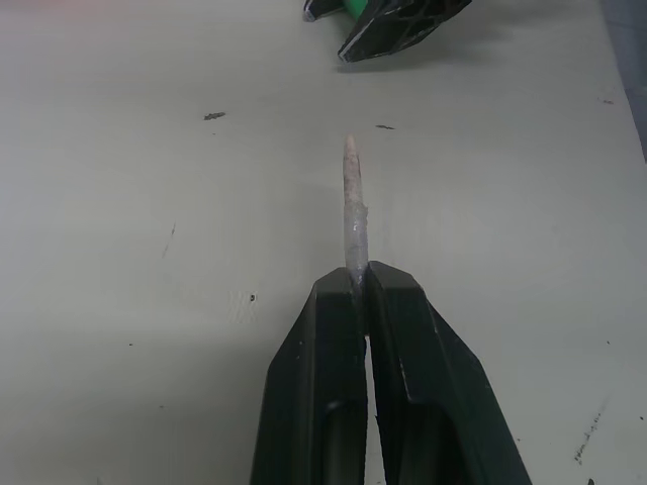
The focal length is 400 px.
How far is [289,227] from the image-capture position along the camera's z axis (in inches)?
4.91

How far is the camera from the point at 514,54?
0.552 ft

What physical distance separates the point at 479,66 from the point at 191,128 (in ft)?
0.387

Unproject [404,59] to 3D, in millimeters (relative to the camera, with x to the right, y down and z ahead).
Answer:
(33, -74, 161)

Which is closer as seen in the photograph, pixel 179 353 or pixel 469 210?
pixel 179 353

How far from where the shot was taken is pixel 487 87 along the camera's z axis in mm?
158

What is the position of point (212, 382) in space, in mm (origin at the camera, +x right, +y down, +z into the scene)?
(-29, 37, 104)

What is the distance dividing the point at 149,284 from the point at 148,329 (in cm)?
1.3

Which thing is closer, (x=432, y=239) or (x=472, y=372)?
(x=472, y=372)

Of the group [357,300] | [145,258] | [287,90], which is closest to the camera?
[357,300]

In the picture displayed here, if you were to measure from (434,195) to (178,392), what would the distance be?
98 millimetres

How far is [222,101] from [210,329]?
0.272ft

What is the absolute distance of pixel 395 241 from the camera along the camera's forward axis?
0.412 ft

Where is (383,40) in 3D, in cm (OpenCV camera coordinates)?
(2.2, -7.5, 14.7)

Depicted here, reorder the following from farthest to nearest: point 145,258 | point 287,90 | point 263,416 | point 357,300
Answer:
point 287,90
point 145,258
point 357,300
point 263,416

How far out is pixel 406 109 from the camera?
0.149 meters

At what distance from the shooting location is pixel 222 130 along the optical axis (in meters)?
0.139

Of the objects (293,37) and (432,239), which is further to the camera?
(293,37)

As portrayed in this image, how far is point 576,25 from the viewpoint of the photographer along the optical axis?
0.597 feet

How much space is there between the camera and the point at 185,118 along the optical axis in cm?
14.0

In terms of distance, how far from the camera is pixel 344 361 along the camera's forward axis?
0.063 metres

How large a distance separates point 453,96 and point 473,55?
2.7 cm
